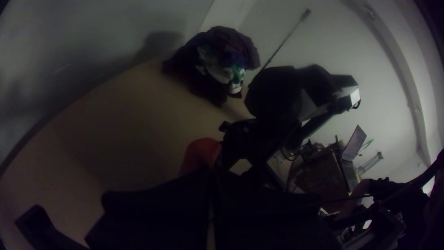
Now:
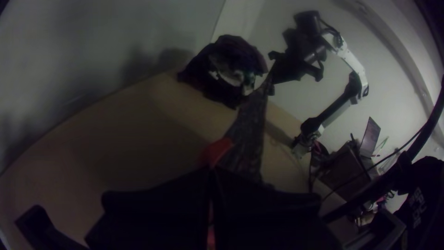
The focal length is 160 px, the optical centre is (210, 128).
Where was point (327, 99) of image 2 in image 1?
hidden
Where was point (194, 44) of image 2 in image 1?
[184, 26]
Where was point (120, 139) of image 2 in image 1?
[101, 146]
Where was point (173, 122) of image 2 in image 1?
[155, 124]
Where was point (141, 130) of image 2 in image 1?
[122, 135]
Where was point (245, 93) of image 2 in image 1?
[233, 91]
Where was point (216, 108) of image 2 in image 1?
[200, 105]
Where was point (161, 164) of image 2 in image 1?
[142, 173]
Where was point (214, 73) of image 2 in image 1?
[202, 68]
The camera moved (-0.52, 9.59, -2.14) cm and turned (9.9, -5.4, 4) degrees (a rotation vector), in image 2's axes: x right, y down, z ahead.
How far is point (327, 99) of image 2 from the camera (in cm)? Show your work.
In image 1: hidden, so can't triangulate
Depth by eye ≈ 130.5 cm
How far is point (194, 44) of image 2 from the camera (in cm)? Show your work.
In image 1: (184, 26)
Lens distortion: too large to triangulate
Depth by eye ≈ 96.3 cm
